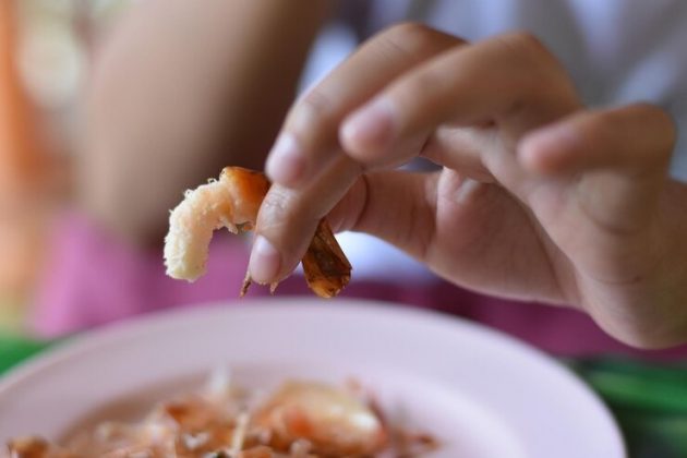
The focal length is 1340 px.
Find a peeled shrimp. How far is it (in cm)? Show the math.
Position in the image: (237, 217)
Opposite edges: (171, 213), (350, 265)
Apparent span = √((350 - 171)² + (265 - 213)²) = 186 px
Actual span ≈ 5.5 cm
Depth = focal length × actual span / apparent span = 1340 × 5.5 / 186 = 39.6 cm
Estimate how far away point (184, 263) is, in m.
0.392
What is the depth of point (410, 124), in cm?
33.3
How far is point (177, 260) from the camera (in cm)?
39.2
